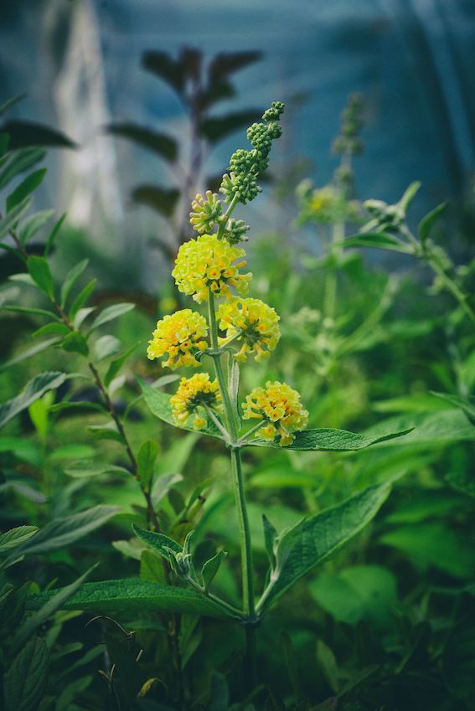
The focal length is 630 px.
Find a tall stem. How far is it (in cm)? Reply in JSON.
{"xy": [238, 503], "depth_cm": 18.9}
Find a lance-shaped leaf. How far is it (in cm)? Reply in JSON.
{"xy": [132, 600], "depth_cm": 17.5}
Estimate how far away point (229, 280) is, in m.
0.181
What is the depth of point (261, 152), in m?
0.177
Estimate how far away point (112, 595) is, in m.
0.177
